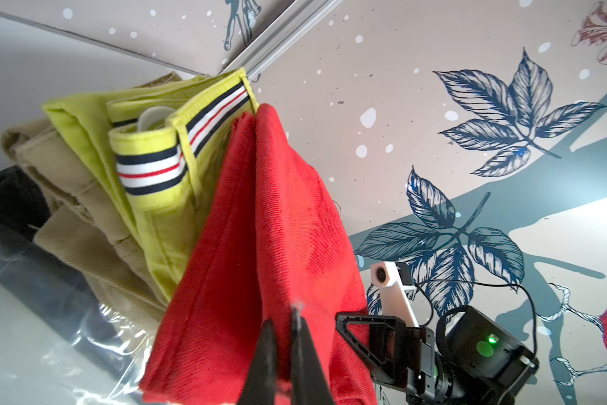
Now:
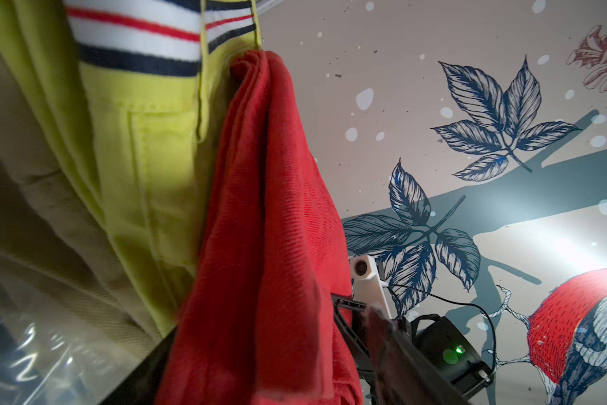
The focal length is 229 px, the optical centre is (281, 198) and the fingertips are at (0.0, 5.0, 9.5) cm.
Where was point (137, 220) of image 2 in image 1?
[160, 261]
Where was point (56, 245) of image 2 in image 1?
[134, 276]
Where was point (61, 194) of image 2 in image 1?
[132, 248]
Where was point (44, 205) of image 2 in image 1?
[125, 255]
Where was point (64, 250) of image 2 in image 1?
[138, 279]
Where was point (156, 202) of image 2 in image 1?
[168, 252]
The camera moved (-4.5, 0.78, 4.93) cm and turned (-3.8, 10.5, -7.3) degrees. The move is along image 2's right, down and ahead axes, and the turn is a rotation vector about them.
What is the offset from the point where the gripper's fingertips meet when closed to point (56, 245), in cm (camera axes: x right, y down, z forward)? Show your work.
Match in image 1: (134, 276)
Lens distortion: small
With the camera's turn undone = (134, 276) rotated by (3.8, -10.5, 7.3) degrees = (60, 246)
Shift in x = 60 - 56 = 4 px, too small to triangulate
Depth ≈ 9.8 cm
Right of the camera = (x - centre x) × depth / focal length = (56 - 281) × 9.8 / 229 = -9.6 cm
Down from the camera = (y - centre y) × depth / focal length = (245 - 198) × 9.8 / 229 = 2.0 cm
From the fingertips = (right, down, depth) - fingertips = (-9.6, 2.0, 9.8) - (0.0, 5.0, 9.5) = (-9.6, -3.0, 0.3) cm
Between the fingers? no
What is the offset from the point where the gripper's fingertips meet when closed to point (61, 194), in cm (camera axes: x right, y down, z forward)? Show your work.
Match in image 1: (132, 248)
Lens distortion: small, but non-square pixels can throw off triangulation
Depth ≈ 8.9 cm
Right of the camera = (x - centre x) × depth / focal length = (61 - 281) × 8.9 / 229 = -8.6 cm
Down from the camera = (y - centre y) × depth / focal length = (194 - 198) × 8.9 / 229 = -0.2 cm
From the fingertips = (right, down, depth) - fingertips = (-8.6, -0.2, 8.9) - (0.0, 5.0, 9.5) = (-8.6, -5.2, -0.6) cm
Between the fingers? no
